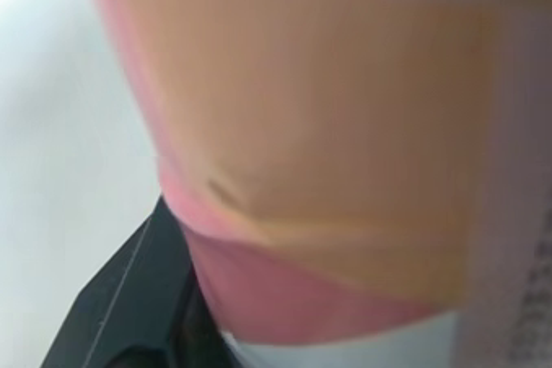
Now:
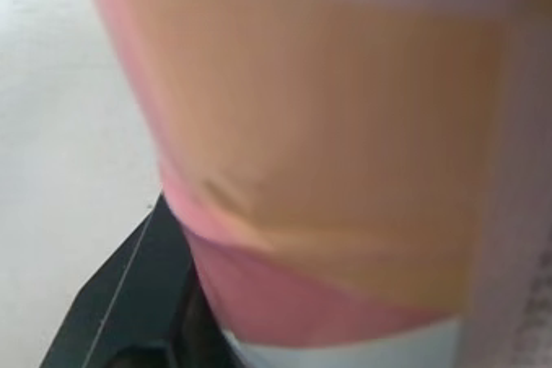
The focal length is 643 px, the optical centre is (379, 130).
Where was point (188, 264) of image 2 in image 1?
on the gripper
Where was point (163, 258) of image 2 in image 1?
on the gripper
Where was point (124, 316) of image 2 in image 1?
on the gripper
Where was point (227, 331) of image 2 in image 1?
on the gripper
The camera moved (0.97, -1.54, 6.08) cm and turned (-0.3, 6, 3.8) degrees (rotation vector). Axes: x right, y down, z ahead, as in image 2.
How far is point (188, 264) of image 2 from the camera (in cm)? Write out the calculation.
Same point in image 1: it moves with the camera, so can't triangulate
Depth by eye ≈ 6.5 cm
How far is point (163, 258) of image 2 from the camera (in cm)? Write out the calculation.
Same point in image 1: it moves with the camera, so can't triangulate
Depth by eye ≈ 6.5 cm
